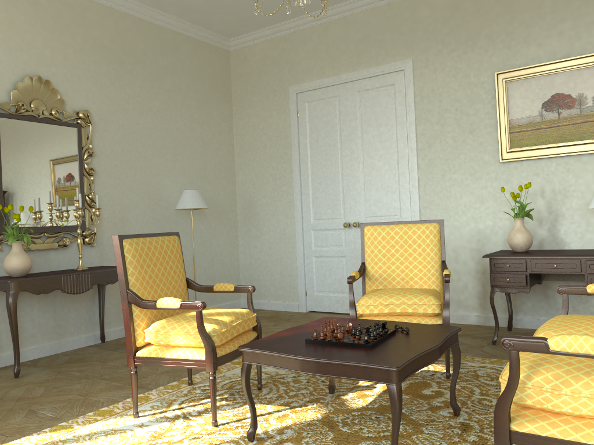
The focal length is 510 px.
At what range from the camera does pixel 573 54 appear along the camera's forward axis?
4.66 meters

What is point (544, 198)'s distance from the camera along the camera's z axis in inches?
190

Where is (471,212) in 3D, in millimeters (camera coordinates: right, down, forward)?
(1767, -97, 5216)

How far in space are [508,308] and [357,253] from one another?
1784mm

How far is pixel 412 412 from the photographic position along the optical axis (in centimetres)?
291

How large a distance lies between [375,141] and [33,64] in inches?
139

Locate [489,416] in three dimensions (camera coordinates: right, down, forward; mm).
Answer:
(1046, 1058, 2797)

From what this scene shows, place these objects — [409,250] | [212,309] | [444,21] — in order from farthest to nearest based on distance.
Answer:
[444,21]
[409,250]
[212,309]

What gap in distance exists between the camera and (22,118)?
4.58 m

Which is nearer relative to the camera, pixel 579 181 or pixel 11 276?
pixel 11 276

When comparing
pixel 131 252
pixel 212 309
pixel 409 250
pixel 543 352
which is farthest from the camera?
pixel 409 250

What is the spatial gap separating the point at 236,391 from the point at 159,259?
1017mm

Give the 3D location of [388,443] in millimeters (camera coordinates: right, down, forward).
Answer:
(448, 1085, 2523)

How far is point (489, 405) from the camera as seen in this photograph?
9.74 ft

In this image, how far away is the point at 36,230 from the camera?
4635 millimetres

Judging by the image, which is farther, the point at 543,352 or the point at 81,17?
the point at 81,17

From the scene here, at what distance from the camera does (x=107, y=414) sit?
3111mm

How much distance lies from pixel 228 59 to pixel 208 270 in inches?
113

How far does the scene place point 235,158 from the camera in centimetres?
698

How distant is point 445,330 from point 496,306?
103 inches

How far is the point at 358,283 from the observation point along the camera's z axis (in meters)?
5.98

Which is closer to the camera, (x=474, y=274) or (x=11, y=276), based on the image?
(x=11, y=276)

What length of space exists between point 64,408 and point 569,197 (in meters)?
4.46
